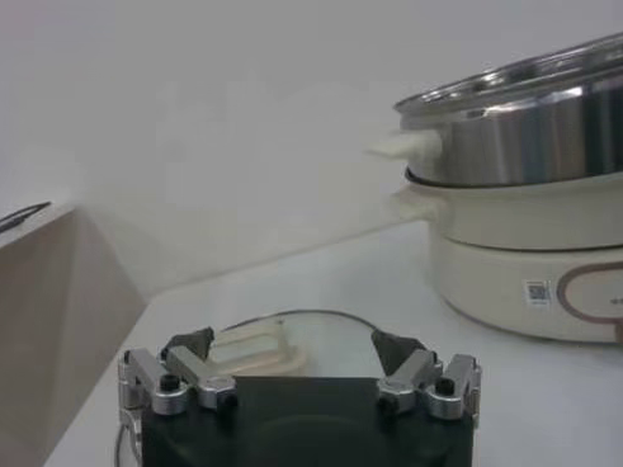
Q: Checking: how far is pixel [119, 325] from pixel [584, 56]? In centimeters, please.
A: 81.4 cm
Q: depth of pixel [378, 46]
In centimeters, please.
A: 66.9 cm
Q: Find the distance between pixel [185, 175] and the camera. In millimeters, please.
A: 701 mm
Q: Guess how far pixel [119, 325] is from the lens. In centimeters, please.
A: 76.8 cm
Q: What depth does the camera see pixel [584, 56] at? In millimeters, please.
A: 482 mm
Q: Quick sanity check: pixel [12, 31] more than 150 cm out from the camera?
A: no
